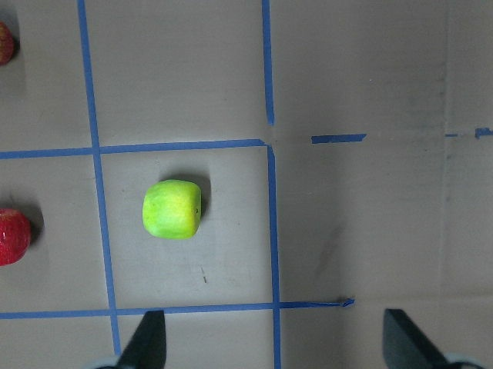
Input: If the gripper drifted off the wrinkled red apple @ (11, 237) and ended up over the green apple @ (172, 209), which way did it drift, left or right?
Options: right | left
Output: right
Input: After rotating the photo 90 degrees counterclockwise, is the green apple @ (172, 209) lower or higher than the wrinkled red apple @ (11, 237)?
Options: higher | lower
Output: higher
